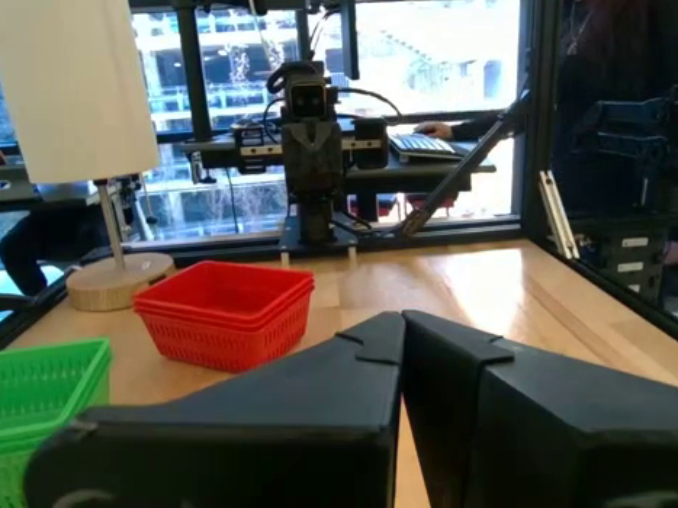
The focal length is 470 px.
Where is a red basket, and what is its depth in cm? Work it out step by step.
Position in the image: (227, 325)
Edge pixels: (136, 306), (306, 326)
Apparent size = sqrt((306 - 136)^2 + (326 - 306)^2) = 171 px
Actual size ≈ 17.5 cm
Distance = focal length * actual size / apparent size = 470 * 17.5 / 171 = 48.1 cm
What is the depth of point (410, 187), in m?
0.96
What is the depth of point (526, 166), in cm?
70.1
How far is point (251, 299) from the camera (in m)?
0.55
